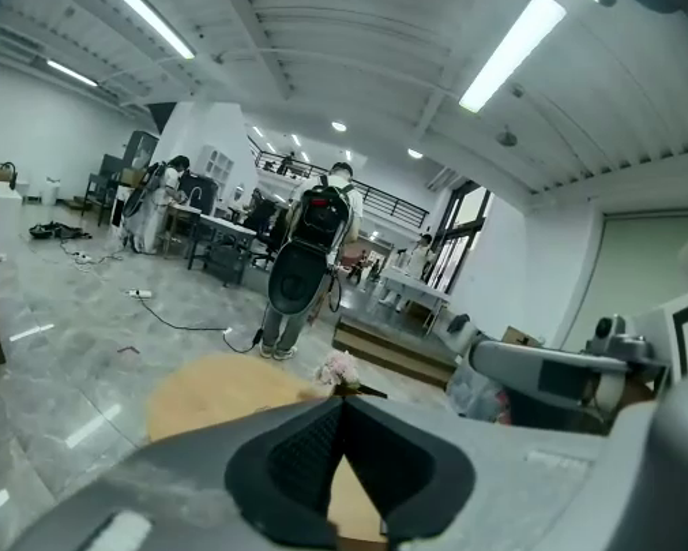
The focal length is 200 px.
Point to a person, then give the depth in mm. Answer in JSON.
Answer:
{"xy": [289, 329], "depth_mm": 1518}

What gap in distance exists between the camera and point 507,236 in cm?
263.5

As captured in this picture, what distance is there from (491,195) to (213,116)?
5.836 metres

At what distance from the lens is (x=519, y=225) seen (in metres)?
2.410

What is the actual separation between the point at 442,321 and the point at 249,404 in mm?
3437

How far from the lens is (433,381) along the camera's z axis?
2.002m

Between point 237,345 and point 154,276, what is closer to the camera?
point 237,345

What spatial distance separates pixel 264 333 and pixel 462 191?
6.438 m

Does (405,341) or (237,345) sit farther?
(405,341)

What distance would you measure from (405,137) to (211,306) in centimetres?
288.8

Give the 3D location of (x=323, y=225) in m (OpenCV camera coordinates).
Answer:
(-0.133, -0.330, 1.341)

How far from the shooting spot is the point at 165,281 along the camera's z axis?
1761 mm

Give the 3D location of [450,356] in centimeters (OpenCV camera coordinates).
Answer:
(144.9, 107.9, 249.8)

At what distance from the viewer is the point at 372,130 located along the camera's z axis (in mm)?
2309

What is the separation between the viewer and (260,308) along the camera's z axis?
2226 millimetres

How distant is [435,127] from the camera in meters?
2.032

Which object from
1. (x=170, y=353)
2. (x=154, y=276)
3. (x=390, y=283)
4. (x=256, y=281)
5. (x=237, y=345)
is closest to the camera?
(x=170, y=353)

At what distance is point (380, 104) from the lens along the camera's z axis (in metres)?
2.051
